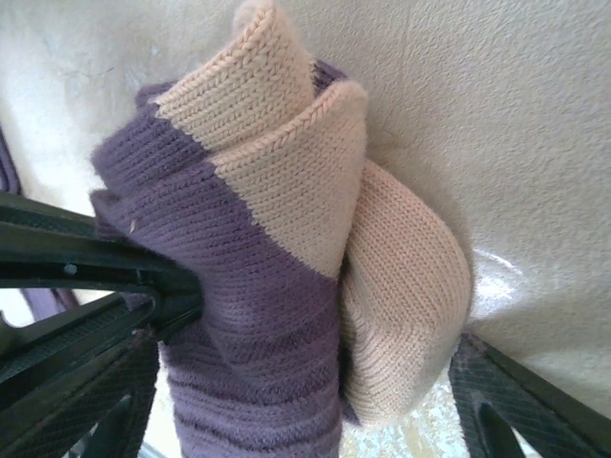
[request] How far apart, point to point, are pixel [320, 239] and the roll at [258, 277]?
[reply] 1.4 cm
[request] Q: distance between pixel [269, 443] and pixel [101, 358]?
[reply] 4.3 cm
[request] What's the straight distance from pixel [266, 342] over to pixel [275, 439]?
[reply] 2.5 cm
